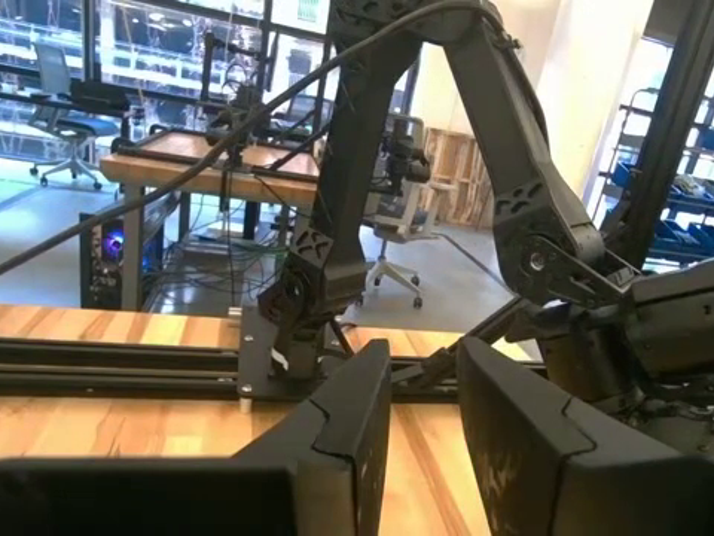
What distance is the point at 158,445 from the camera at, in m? ~0.43 metres
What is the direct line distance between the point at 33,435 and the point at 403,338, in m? ~0.44 metres
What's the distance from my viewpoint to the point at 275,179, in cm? ~167 centimetres
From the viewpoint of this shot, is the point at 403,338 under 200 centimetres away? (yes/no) Yes
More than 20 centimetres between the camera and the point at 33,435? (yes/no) Yes
